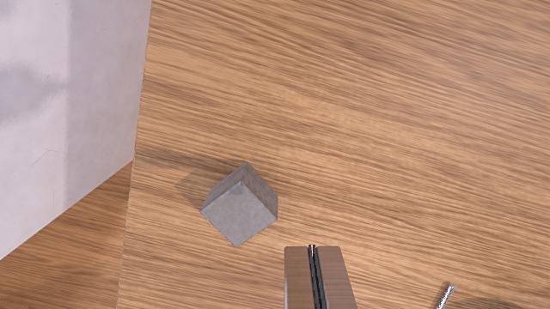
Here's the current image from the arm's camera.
Which is at a greater distance from the camera, pixel (49, 152) or the bolt @ (446, 296)?
Options: the bolt @ (446, 296) | pixel (49, 152)
-> pixel (49, 152)
Not the pixel distance, the real one: how far is the bolt @ (446, 296) from the block @ (241, 205)?
Options: 7.5 inches | 1.8 inches | 3.7 inches | 0.9 inches
-> 7.5 inches
What distance separates pixel (81, 254) from pixel (418, 206)?
Options: 51.2 inches | 109.0 inches
-> 51.2 inches
which is deeper pixel (81, 254) or pixel (505, 248)
Options: pixel (505, 248) | pixel (81, 254)
-> pixel (81, 254)
Can you tell how far the block @ (241, 205) is from the camera?
Options: 3.9 inches | 12.1 inches | 21.2 inches | 6.9 inches
-> 6.9 inches
Pixel (259, 186) is how far from pixel (82, 299)?
Options: 55.7 inches | 83.4 inches
-> 55.7 inches
